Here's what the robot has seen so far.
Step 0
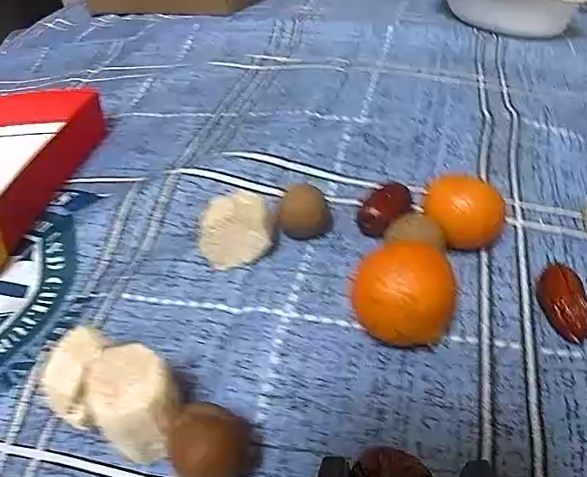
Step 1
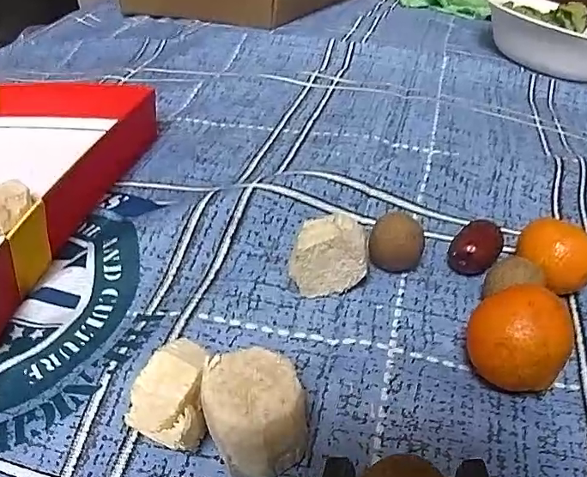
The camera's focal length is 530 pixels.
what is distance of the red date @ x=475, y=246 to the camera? Judging by eye, the red date @ x=475, y=246 is 0.191 metres from the camera.
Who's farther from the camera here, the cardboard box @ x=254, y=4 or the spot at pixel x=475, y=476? Of the cardboard box @ x=254, y=4 and the spot at pixel x=475, y=476, the more remote from the camera is the cardboard box @ x=254, y=4.
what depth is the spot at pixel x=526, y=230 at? The spot at pixel x=526, y=230 has a depth from the camera of 0.187 metres.
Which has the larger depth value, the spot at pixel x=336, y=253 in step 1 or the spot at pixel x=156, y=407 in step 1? Checking the spot at pixel x=336, y=253 in step 1 against the spot at pixel x=156, y=407 in step 1, the farther from the camera turns out to be the spot at pixel x=336, y=253 in step 1.
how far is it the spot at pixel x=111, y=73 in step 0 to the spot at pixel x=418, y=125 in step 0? The spot at pixel x=111, y=73 in step 0 and the spot at pixel x=418, y=125 in step 0 sit about 0.245 metres from each other.
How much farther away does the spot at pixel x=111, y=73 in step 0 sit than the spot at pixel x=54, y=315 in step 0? The depth of the spot at pixel x=111, y=73 in step 0 exceeds that of the spot at pixel x=54, y=315 in step 0 by 0.188 metres.
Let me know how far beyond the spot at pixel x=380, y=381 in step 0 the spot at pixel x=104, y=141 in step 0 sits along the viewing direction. Depth-wise, the spot at pixel x=104, y=141 in step 0 exceeds the spot at pixel x=380, y=381 in step 0 by 0.142 metres.
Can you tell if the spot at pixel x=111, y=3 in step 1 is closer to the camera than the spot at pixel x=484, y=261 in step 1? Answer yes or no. No.
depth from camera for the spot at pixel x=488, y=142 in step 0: The depth of the spot at pixel x=488, y=142 in step 0 is 0.260 metres.
